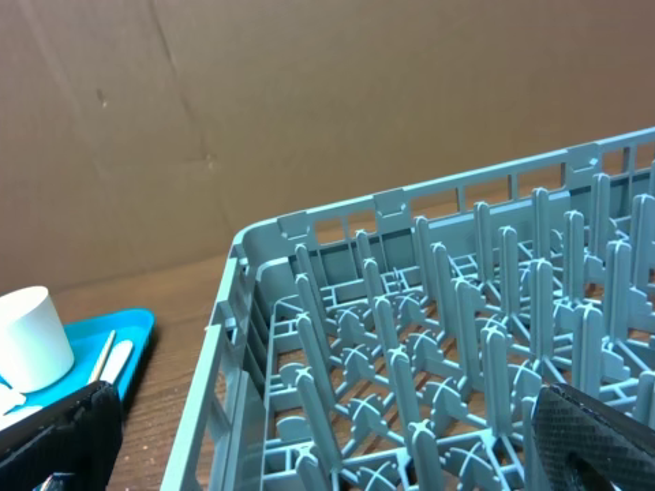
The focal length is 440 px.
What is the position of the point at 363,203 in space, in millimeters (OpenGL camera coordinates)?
(34, 40, -421)

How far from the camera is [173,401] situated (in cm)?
38.3

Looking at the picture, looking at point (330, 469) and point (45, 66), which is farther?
point (45, 66)

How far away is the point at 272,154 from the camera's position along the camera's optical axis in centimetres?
58.7

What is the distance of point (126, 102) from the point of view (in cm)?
55.2

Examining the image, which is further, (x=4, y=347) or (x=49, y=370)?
(x=49, y=370)

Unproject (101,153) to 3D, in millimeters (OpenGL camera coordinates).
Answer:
(-297, 121, -579)

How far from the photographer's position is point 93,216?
618 millimetres

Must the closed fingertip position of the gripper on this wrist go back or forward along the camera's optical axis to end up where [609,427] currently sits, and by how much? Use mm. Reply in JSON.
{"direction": "back", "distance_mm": 23}

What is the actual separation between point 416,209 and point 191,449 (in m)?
0.483

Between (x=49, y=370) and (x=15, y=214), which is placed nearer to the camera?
(x=49, y=370)

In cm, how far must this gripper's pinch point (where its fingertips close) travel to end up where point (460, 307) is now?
21.7

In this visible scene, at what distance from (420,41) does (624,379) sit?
423mm

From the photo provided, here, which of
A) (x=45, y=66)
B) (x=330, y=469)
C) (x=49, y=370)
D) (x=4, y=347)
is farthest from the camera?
(x=45, y=66)

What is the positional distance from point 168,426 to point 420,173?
0.432 m

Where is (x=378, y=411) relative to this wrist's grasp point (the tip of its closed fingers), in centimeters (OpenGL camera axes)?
(3.5, -7.8, -20.4)

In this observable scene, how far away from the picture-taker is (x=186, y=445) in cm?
20.1

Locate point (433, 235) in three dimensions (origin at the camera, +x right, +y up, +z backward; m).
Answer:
(0.103, 0.010, -0.434)

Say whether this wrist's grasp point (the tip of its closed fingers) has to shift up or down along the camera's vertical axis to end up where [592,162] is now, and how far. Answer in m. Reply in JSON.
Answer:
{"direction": "up", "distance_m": 0.111}

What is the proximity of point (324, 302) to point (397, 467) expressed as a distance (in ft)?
0.660

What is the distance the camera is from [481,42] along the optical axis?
1.752 ft

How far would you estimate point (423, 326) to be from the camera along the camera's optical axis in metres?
0.390

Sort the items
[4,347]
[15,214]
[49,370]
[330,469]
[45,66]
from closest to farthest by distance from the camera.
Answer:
[330,469] → [4,347] → [49,370] → [45,66] → [15,214]

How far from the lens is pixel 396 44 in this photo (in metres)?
0.532

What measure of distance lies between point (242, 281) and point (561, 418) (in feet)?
1.018

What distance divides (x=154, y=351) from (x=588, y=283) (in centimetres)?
42.2

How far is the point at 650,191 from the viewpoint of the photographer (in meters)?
0.393
